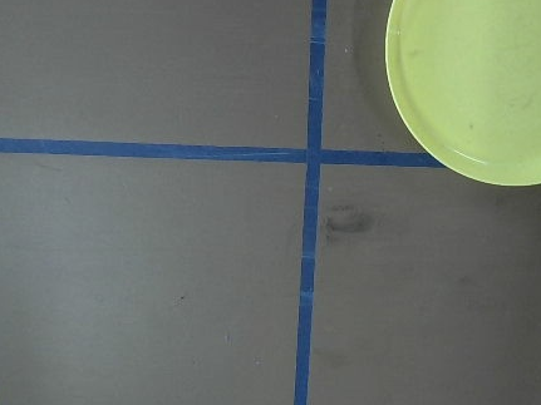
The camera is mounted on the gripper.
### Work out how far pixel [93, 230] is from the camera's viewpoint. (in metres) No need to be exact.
0.43 metres

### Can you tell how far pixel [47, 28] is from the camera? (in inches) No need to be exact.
16 inches

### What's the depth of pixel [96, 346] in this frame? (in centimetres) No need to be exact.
45 centimetres

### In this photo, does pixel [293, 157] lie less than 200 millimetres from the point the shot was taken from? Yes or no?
no

